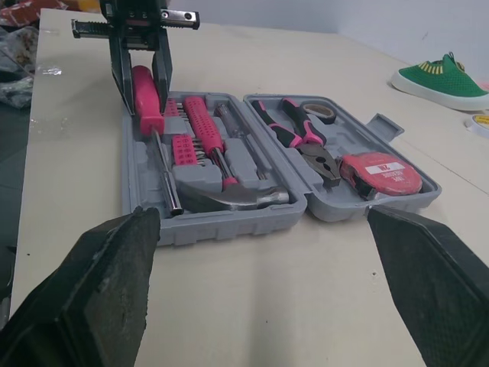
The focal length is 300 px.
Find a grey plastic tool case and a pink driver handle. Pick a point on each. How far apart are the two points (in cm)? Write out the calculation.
Grey plastic tool case: at (338, 202), depth ≈ 21.2 cm
Pink driver handle: at (147, 99), depth ≈ 25.2 cm
Gap in the image plane ≈ 17.1 cm
Depth gap = 25.2 - 21.2 = 4.0 cm
Total distance = √(gap in the image plane² + depth gap²) = √(17.1² + 4.0²) = 17.6 cm
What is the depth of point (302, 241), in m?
0.202
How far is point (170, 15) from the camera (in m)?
0.259
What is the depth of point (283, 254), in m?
0.191
